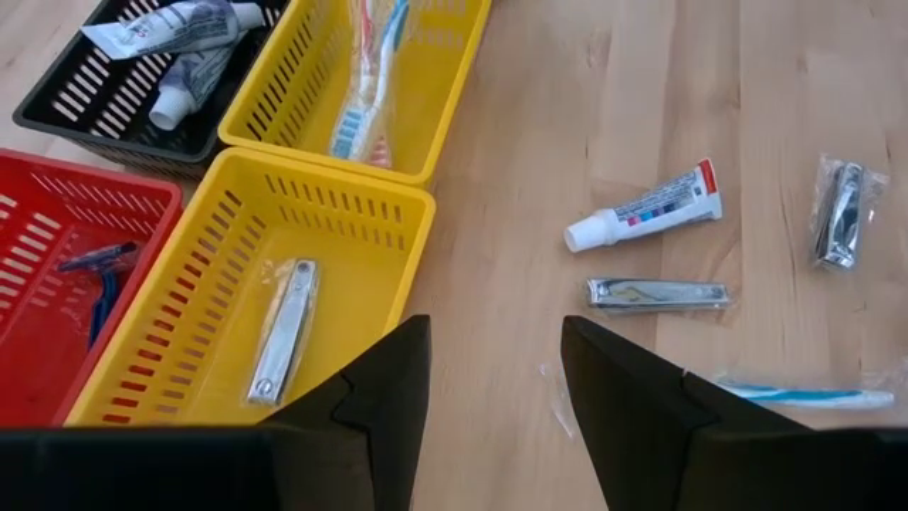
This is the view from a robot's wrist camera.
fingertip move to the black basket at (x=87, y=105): Left by 0.230 m, up by 0.050 m and forward by 0.186 m
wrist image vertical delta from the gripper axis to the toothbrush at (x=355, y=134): Up by 0.034 m
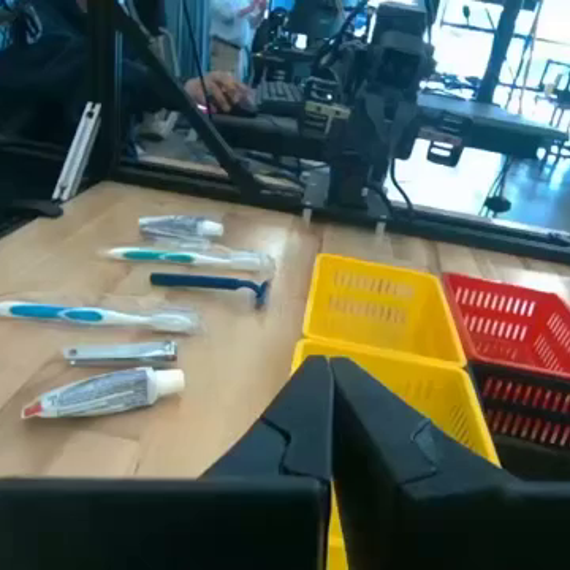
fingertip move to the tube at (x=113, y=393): Left by 0.122 m, down by 0.121 m and forward by 0.185 m
